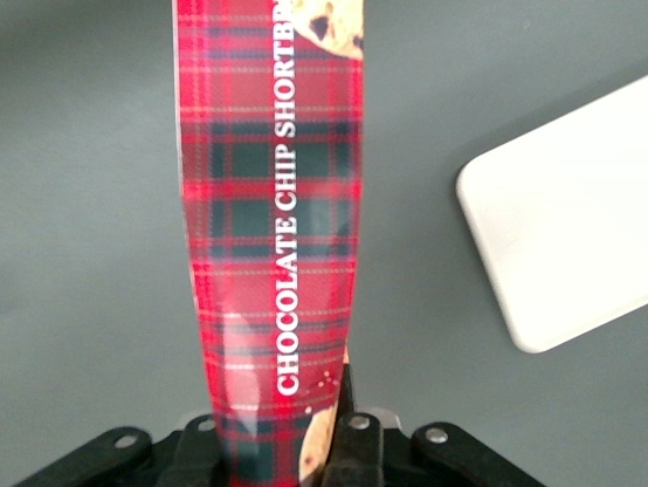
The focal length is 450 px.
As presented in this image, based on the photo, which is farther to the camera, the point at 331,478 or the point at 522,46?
the point at 522,46

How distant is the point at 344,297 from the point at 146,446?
61 millimetres

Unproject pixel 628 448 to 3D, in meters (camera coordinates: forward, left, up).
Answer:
(0.615, -0.412, -0.277)

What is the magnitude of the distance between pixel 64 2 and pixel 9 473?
1.834 ft

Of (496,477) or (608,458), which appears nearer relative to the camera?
(496,477)

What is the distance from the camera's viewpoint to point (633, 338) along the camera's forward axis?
590 mm

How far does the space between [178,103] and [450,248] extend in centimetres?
48.8

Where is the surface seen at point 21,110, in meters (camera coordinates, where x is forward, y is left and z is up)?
(0.478, 0.323, 0.142)

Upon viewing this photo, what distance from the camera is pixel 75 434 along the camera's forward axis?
1.840 ft

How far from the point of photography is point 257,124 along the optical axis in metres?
0.101

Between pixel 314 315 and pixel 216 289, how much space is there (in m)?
0.023

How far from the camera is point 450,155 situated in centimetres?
52.4

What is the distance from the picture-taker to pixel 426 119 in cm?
51.2

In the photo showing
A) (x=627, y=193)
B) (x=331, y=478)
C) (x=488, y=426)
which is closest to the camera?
(x=331, y=478)

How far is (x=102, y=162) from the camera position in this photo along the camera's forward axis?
49.6 centimetres

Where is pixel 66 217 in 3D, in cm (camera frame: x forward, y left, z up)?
(50.5, 28.9, 3.0)

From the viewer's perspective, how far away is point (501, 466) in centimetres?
9.7

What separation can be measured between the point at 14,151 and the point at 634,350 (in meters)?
0.788

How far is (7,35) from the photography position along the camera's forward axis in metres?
0.462

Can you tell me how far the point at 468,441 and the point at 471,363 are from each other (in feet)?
1.682

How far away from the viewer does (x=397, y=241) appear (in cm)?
54.1

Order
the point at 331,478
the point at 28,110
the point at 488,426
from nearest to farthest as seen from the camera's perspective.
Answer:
the point at 331,478 → the point at 28,110 → the point at 488,426

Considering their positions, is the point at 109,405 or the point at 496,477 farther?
the point at 109,405
